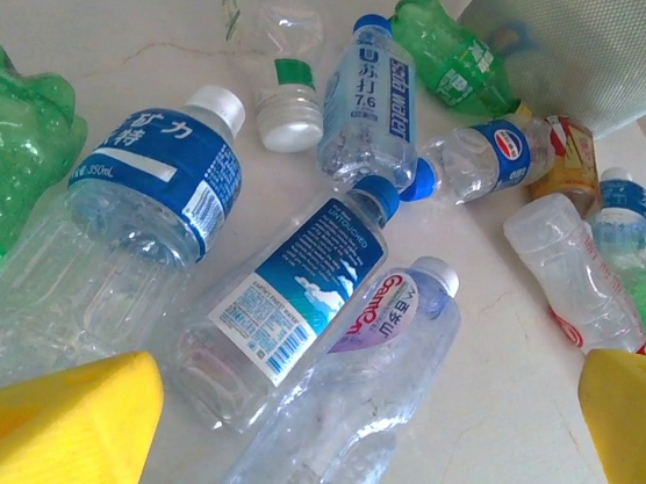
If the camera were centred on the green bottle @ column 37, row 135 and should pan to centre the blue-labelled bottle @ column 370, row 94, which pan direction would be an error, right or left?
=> Left
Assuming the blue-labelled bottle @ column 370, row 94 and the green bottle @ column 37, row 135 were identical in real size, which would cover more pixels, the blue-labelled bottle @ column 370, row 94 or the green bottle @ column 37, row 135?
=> The green bottle
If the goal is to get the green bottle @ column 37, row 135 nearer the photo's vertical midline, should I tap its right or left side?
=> Left
